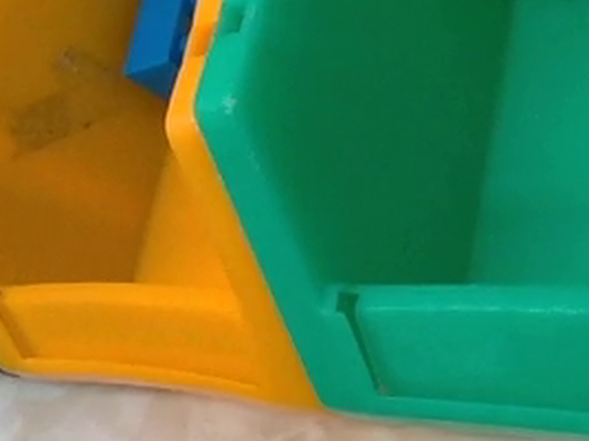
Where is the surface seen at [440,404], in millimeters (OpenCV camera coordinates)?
(25, 32, 147)

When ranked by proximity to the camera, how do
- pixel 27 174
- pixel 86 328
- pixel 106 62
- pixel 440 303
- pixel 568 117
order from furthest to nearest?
pixel 106 62
pixel 27 174
pixel 86 328
pixel 568 117
pixel 440 303

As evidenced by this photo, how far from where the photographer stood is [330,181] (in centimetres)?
15.3

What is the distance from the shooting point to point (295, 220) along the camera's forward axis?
14.6 cm

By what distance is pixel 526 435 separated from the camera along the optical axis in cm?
17.2

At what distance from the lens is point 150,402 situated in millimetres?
253

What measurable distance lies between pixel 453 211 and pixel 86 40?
135 mm

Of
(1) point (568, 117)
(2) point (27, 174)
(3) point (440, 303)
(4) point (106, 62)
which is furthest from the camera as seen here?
(4) point (106, 62)

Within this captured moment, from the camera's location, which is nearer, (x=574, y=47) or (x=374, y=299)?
(x=374, y=299)

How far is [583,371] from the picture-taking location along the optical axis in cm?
12.8

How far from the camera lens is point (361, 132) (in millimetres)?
160

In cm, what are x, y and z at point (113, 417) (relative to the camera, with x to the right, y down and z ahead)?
(-5.4, 5.9, 26.2)

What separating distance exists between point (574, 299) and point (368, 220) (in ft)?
0.151

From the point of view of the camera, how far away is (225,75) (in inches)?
5.57

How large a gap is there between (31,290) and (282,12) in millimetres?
116

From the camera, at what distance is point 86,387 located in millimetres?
276

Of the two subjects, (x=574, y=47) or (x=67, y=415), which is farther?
(x=67, y=415)

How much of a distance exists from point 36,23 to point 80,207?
0.174ft

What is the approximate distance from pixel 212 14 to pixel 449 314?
2.62 inches

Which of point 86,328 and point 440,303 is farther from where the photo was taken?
point 86,328

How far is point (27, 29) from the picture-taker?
25.1cm

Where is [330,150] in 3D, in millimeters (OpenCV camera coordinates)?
(7, -12, 153)
